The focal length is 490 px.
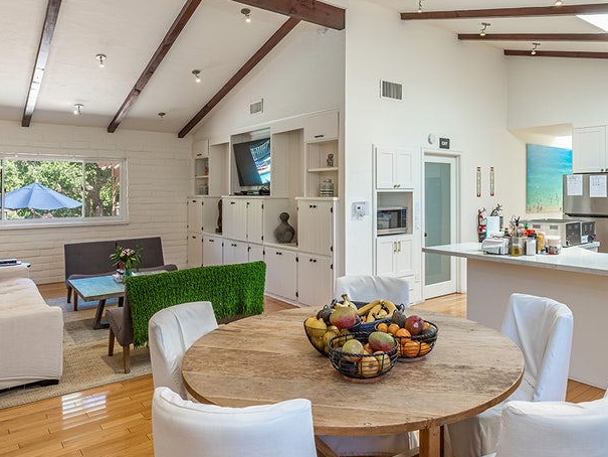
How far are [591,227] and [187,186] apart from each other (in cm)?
685

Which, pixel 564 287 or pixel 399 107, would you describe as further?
pixel 399 107

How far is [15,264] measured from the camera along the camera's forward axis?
6.70 m

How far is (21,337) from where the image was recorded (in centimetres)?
370

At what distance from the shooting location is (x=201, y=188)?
9221 mm

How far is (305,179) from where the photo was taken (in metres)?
6.17

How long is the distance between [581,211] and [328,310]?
5.36 meters

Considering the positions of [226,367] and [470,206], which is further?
[470,206]

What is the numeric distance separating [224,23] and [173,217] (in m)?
4.35

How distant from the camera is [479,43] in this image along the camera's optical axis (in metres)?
6.51

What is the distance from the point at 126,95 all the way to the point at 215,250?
2.68 meters

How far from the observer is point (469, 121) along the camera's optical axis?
647 centimetres

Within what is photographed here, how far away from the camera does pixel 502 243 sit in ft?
12.2

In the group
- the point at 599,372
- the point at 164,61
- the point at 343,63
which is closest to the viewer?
the point at 599,372

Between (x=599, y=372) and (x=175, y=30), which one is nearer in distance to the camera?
(x=599, y=372)

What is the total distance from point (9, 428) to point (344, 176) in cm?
355

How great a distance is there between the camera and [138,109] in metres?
7.90

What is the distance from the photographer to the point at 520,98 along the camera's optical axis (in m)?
6.81

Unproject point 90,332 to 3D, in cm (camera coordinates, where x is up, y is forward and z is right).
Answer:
(-105, 524, -214)

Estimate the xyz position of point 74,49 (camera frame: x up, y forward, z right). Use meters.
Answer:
(2.10, 5.99, -2.65)

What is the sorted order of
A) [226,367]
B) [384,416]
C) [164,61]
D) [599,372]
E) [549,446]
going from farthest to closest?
1. [164,61]
2. [599,372]
3. [226,367]
4. [384,416]
5. [549,446]

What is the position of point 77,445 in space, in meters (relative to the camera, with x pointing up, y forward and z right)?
(-1.23, 2.95, -1.27)

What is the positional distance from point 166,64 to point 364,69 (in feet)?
9.08
